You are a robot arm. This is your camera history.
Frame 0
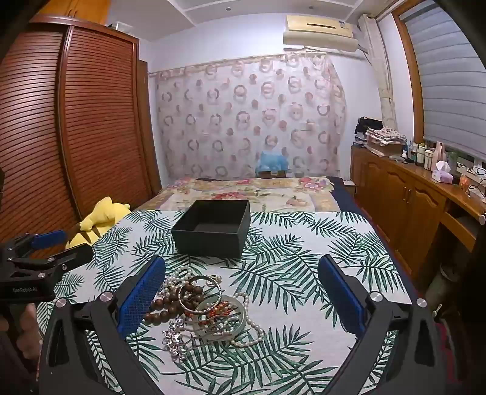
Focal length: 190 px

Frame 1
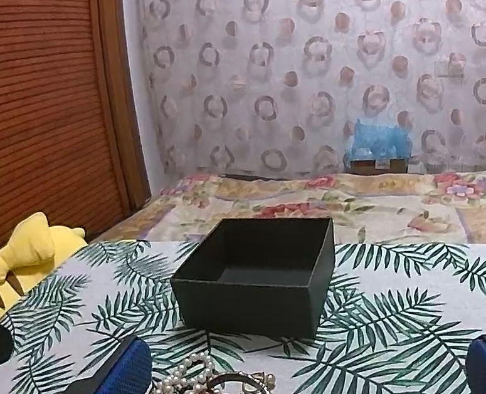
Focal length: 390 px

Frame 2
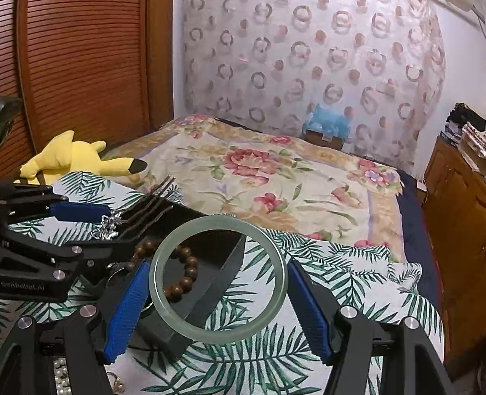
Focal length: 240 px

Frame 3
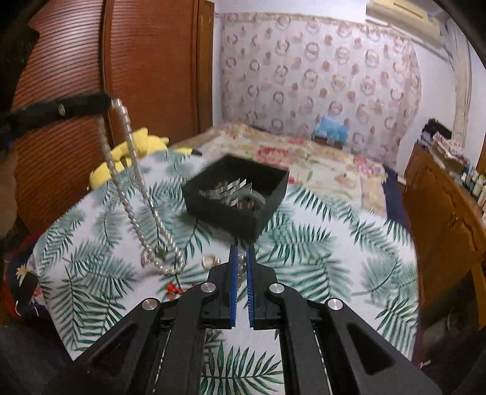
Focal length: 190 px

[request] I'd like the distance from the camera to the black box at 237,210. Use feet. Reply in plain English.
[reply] 0.8 feet or so.
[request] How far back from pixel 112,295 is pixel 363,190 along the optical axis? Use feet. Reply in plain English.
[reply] Approximately 2.3 feet.
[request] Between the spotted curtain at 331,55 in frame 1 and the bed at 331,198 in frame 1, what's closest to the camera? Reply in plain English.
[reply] Going with the bed.
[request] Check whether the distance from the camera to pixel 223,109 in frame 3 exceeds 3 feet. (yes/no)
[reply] Yes.
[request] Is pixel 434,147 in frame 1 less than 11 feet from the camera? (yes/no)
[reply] Yes.
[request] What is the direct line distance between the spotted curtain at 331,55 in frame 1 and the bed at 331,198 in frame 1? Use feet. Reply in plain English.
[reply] 3.5 feet or so.
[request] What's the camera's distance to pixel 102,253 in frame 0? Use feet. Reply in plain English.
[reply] Maybe 1.2 feet.
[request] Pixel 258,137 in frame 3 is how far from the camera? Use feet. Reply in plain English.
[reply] Roughly 4.5 feet.
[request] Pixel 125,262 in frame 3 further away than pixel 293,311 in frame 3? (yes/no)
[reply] Yes.
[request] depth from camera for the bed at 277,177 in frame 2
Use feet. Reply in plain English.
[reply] 3.3 feet, roughly.
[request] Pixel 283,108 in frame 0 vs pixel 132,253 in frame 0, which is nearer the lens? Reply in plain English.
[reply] pixel 132,253 in frame 0
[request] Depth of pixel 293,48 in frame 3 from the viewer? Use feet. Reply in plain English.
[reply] About 4.6 feet from the camera.
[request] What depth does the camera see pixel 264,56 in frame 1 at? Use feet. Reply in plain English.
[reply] I'd say 7.1 feet.
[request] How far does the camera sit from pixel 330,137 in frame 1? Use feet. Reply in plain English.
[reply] That's 7.2 feet.
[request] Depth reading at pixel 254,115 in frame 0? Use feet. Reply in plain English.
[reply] Maybe 6.5 feet.
